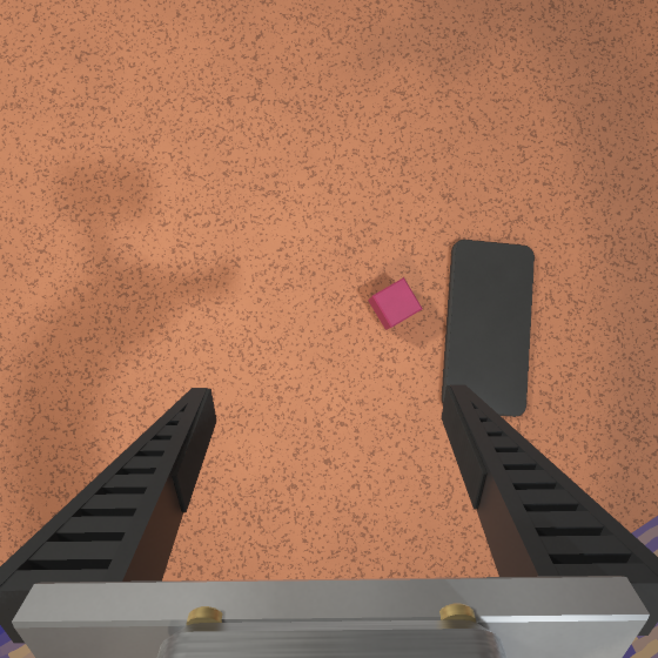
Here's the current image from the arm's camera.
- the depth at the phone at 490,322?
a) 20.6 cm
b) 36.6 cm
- b
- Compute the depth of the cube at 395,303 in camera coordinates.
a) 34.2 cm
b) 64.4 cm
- a
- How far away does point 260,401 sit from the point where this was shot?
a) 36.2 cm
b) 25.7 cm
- a
